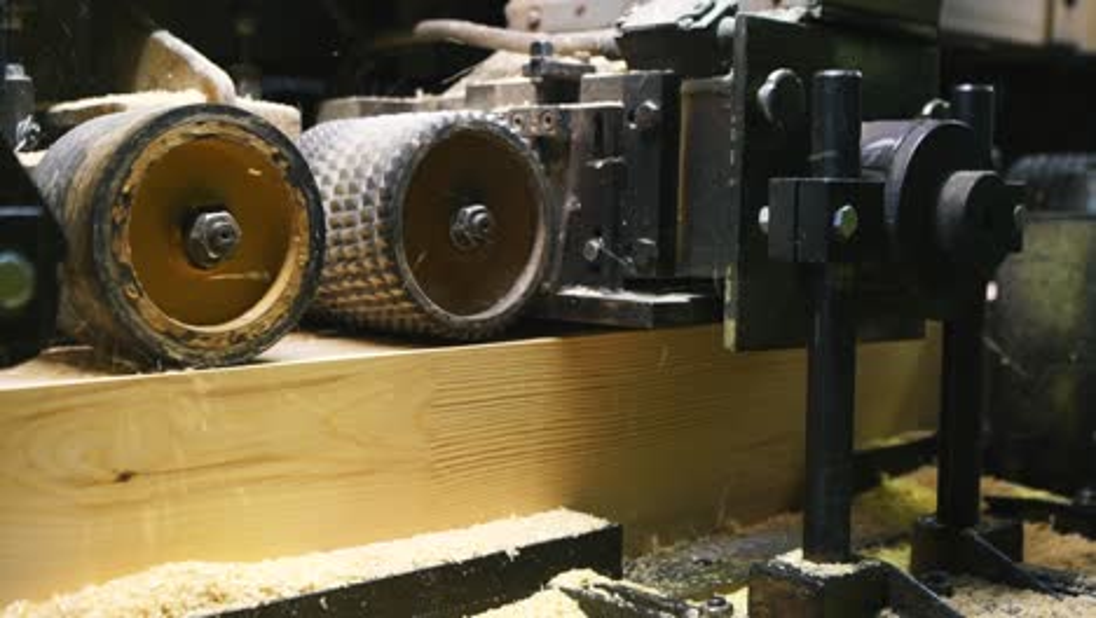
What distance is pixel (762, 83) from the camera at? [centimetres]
~107 centimeters
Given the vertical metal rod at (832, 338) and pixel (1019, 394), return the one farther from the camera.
pixel (1019, 394)
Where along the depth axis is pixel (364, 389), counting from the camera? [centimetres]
~108 centimeters
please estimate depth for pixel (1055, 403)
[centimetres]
~142 centimeters
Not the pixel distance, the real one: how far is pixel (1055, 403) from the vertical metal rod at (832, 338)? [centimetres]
~46 centimeters
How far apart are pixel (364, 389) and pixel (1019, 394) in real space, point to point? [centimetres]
~59 centimeters
